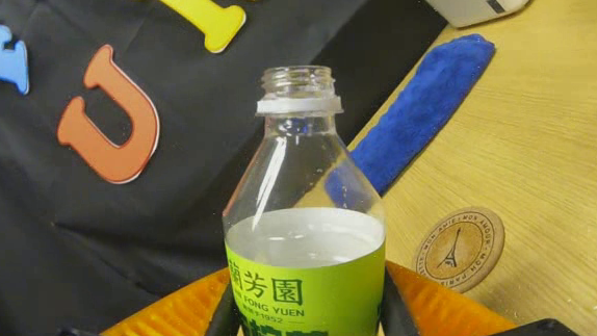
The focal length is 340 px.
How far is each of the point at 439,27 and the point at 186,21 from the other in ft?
1.547

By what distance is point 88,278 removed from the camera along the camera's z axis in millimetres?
646

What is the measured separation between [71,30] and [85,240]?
1.881 ft

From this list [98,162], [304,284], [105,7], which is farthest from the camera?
[98,162]

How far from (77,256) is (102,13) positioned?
0.645 meters

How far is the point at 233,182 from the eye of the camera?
0.628m

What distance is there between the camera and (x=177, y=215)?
66.3 centimetres

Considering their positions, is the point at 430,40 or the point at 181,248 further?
the point at 181,248

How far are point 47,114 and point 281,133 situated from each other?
80.8 cm

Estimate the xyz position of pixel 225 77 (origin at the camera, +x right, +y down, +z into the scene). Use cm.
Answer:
(-13.0, -17.8, 54.8)

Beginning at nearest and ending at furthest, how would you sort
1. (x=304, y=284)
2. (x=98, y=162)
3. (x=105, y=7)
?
(x=304, y=284), (x=105, y=7), (x=98, y=162)

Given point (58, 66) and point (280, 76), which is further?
point (58, 66)

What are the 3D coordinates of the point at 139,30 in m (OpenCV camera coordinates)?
(-0.310, -0.290, 0.529)

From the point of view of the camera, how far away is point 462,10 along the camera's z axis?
41.7 cm

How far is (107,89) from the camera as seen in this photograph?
1.916 feet

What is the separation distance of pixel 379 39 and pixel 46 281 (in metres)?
0.940

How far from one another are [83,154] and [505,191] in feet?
2.540

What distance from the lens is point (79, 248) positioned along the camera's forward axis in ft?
2.221

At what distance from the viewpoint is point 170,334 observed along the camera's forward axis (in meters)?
0.088

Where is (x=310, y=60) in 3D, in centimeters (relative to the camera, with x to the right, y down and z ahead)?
(2.0, -20.4, 52.7)

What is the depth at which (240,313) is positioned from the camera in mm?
111

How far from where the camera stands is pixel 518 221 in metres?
0.193

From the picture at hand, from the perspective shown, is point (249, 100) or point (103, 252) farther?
point (103, 252)
